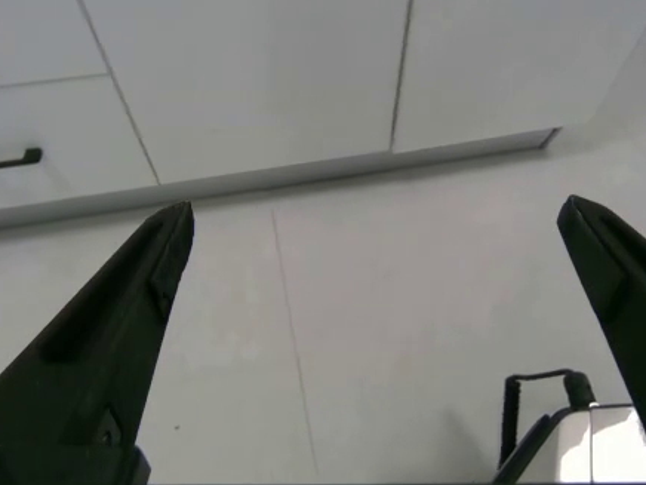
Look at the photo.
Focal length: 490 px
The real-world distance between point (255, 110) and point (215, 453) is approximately 47.2 cm.
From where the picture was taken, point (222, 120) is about 70.9 cm away.
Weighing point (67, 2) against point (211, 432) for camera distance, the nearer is point (67, 2).
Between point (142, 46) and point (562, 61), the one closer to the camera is point (142, 46).
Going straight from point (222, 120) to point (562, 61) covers 52.1 cm.
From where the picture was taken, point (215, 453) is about 64.7 cm away.
